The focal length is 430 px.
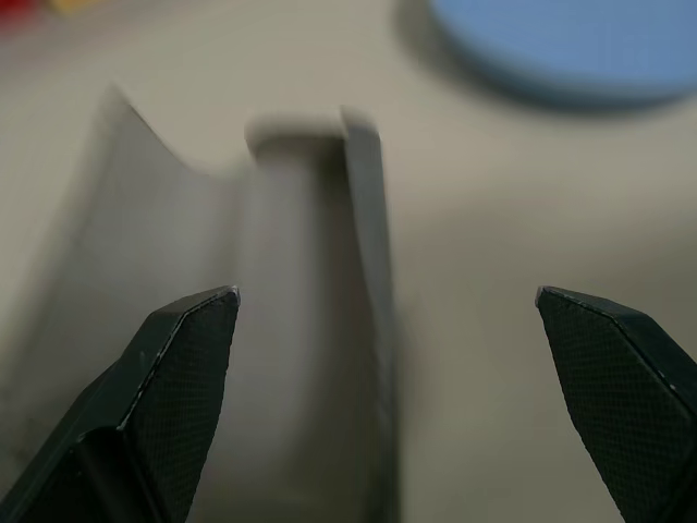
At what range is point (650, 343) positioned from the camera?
6.9 cm

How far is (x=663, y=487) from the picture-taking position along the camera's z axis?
61 mm

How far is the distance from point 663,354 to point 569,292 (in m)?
0.031

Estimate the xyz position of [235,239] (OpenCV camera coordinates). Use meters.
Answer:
(-0.049, -0.010, 0.186)

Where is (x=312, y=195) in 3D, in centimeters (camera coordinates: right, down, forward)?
(-1.6, -3.0, 19.4)

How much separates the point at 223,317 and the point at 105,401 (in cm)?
3.7

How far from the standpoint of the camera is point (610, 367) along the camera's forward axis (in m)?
0.074

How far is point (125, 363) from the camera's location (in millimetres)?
65

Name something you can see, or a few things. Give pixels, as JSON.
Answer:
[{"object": "case", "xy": [294, 327]}]

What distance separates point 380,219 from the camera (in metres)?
0.180

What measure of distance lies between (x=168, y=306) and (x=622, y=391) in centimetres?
8.3

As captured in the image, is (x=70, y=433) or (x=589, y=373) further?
(x=589, y=373)

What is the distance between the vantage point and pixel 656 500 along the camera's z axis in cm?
6.2

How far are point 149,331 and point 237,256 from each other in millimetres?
111

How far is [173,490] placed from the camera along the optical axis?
6.6 cm

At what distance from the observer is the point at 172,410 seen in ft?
0.219

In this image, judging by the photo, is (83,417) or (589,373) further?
(589,373)
